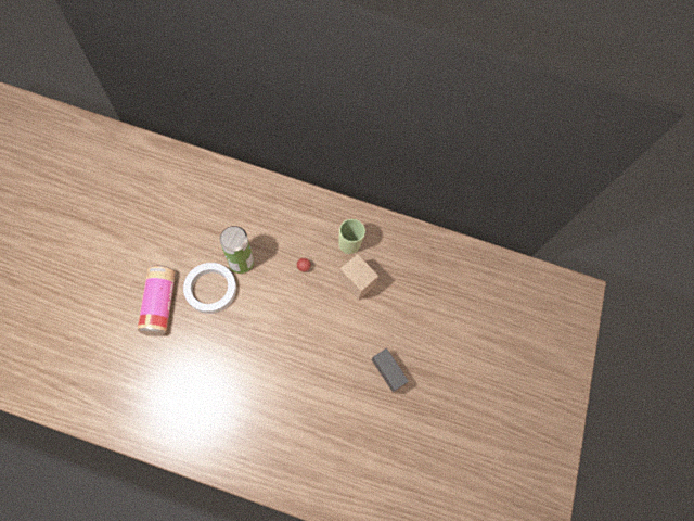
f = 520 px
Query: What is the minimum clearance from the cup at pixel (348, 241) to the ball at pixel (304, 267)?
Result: 74 mm
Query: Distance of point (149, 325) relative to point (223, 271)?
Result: 178 mm
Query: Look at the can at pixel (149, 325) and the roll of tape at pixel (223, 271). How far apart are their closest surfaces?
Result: 21 mm
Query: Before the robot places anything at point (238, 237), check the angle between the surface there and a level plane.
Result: 1°
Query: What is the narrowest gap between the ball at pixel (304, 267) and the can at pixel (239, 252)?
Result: 91 mm
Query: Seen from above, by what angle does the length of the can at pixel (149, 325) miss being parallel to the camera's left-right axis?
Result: 88°
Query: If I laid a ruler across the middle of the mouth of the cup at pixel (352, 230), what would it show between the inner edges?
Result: 50 mm
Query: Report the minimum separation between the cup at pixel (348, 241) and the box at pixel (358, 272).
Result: 24 mm
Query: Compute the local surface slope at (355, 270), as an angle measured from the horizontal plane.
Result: 0°
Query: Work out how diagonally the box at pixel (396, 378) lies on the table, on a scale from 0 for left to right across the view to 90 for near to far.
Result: 57°
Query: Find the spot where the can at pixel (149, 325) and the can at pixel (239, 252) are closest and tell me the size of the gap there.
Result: 107 mm
